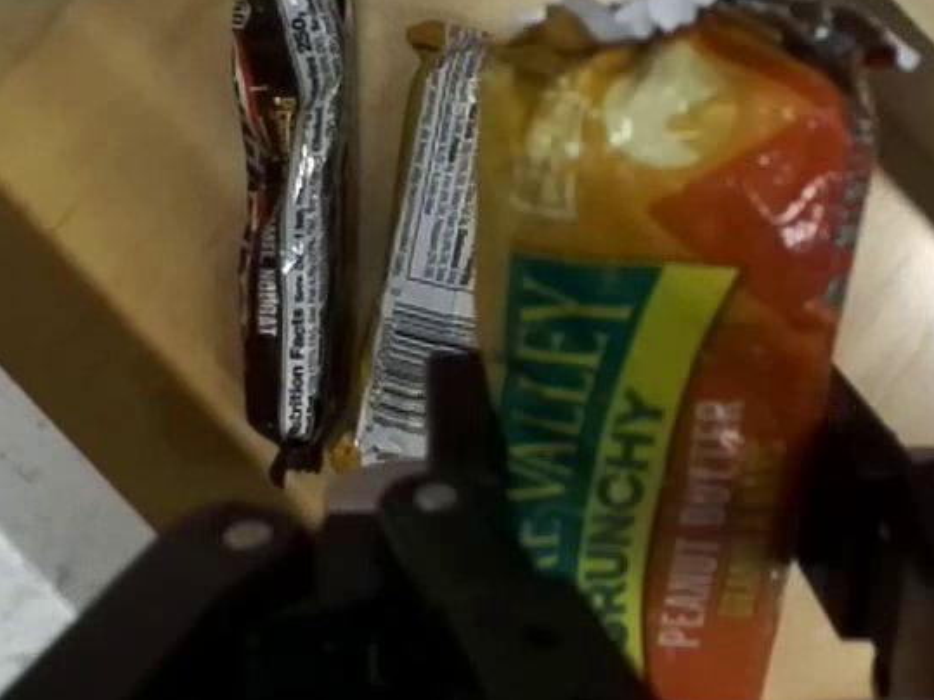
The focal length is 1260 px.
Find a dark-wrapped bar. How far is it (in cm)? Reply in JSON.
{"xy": [291, 186], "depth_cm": 30.3}
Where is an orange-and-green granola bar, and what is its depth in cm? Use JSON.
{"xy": [714, 186], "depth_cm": 12.8}
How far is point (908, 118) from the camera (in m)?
0.291
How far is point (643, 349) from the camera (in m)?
0.137
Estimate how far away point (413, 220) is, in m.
0.297
